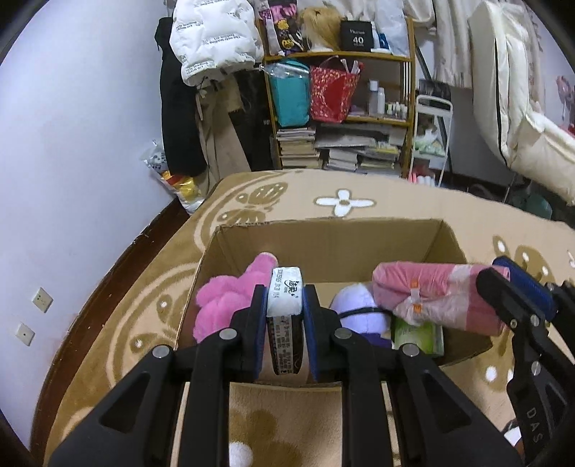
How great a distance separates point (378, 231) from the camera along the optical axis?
207 mm

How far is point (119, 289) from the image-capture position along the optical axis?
0.872 meters

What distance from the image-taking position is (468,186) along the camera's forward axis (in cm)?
108.3

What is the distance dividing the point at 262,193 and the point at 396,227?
0.339 metres

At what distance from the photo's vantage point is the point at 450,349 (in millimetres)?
149

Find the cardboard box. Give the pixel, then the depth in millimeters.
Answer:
(323, 244), 227 millimeters

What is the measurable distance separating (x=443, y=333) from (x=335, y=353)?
18.5 centimetres

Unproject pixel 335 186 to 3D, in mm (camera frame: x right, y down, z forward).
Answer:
(108, -104, 460)

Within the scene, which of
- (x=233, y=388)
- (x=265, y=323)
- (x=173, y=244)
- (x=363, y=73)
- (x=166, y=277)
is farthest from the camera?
(x=363, y=73)

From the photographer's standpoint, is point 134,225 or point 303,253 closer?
point 303,253

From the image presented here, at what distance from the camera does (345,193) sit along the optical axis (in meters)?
0.436

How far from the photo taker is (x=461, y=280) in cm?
12.1

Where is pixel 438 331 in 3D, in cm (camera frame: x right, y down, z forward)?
(14.6, 9.2, 15.8)

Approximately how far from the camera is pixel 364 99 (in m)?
0.914

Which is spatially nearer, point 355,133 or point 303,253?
point 303,253

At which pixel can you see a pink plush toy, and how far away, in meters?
(230, 297), 0.167 meters

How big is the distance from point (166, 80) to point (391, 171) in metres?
1.199

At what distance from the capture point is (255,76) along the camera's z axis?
0.925 m

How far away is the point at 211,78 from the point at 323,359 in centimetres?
100.5

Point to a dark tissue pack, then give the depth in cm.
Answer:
[284, 305], 10.4 cm
